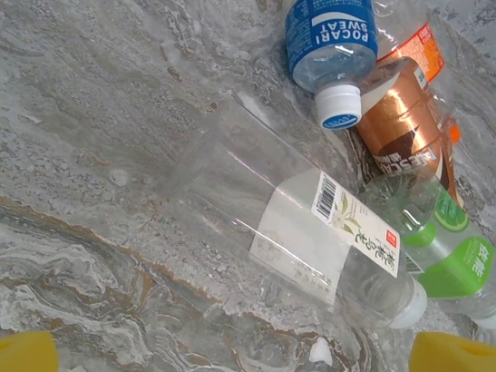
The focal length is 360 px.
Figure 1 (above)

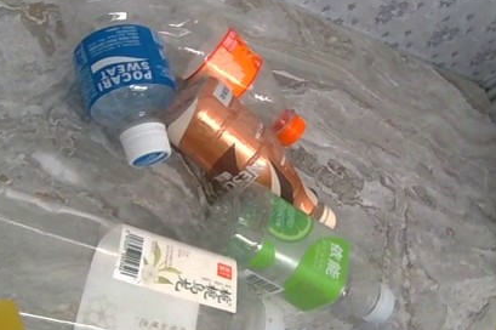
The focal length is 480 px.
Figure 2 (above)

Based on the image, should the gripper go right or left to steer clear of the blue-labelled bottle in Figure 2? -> Right.
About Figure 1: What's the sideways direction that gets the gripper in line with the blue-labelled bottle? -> Right.
